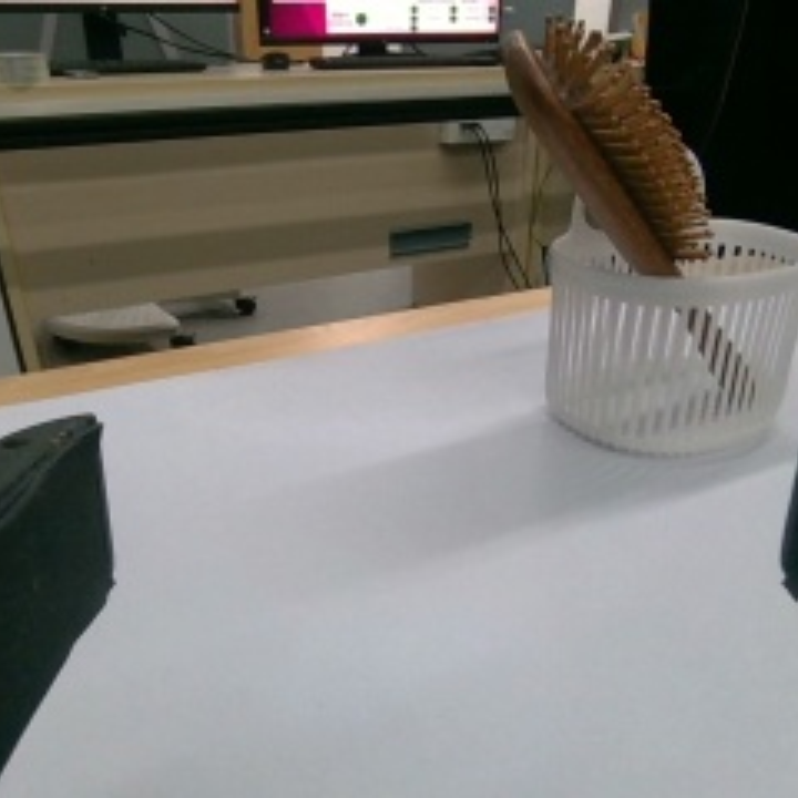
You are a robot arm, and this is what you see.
Pushing the wooden paddle hairbrush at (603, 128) from its left side in the image, would it travel toward the middle or the edge of the photo?
Answer: the edge
Pushing the wooden paddle hairbrush rightward: does that bring it nearer the image centre?
Answer: no
